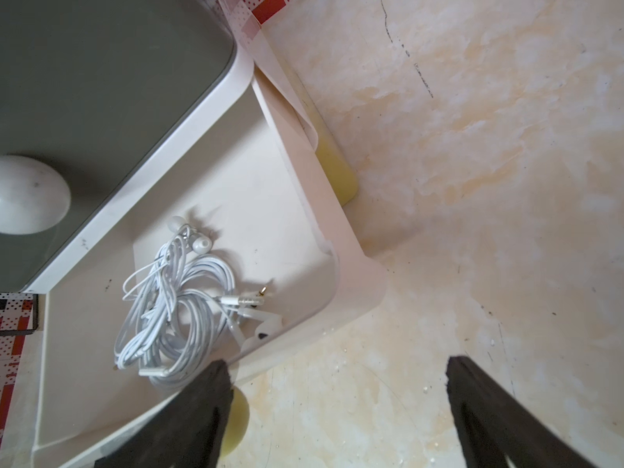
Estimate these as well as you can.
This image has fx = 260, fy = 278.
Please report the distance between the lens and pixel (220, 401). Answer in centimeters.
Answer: 9.2 centimeters from the camera.
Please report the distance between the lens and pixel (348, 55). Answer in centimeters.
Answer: 28.4 centimeters from the camera.
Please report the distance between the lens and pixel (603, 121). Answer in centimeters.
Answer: 15.4 centimeters from the camera.
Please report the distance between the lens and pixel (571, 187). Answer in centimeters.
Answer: 15.6 centimeters from the camera.
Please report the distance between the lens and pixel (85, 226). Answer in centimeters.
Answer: 15.9 centimeters from the camera.
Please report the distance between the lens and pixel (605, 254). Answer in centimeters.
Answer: 14.1 centimeters from the camera.
